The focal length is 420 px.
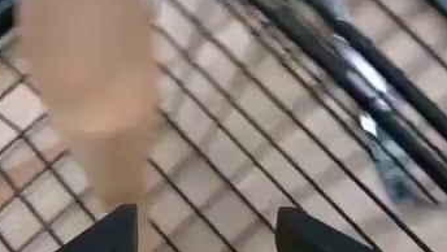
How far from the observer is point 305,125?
276 millimetres

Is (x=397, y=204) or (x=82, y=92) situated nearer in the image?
(x=82, y=92)

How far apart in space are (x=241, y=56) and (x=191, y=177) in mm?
87

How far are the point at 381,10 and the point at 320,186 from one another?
0.411 ft

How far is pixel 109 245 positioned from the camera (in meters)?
0.077

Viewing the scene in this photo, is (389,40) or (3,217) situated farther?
(389,40)

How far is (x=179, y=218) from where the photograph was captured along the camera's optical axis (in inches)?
10.05

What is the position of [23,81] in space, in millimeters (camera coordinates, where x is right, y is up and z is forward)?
(-135, 30, 271)

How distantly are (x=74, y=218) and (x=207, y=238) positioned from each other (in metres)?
0.083

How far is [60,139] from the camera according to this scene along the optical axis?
0.264 m

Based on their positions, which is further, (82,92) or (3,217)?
(3,217)

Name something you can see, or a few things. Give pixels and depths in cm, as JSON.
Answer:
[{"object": "pale wooden spoon", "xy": [92, 65], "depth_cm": 14.9}]

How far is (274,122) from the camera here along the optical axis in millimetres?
276

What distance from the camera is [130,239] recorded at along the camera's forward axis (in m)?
0.089

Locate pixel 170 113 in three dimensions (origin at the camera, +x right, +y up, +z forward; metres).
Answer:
(-0.035, 0.008, 0.272)

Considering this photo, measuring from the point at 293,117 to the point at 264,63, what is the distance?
0.134 feet

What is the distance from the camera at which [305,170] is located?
268 mm

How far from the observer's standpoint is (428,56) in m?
0.291
